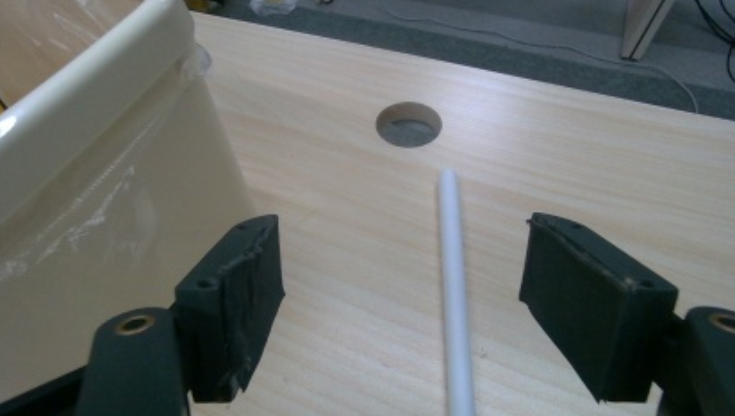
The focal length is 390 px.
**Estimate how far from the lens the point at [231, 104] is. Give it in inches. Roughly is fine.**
13 inches.

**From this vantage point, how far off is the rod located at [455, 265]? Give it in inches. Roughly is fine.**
9 inches.

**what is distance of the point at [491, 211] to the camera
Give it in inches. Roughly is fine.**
10 inches.

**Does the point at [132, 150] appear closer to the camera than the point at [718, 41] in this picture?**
Yes.

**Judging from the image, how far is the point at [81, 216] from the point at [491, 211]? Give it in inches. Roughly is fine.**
8 inches.

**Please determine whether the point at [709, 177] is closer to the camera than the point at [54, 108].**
No.

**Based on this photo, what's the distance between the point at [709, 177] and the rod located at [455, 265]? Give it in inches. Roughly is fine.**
7 inches.

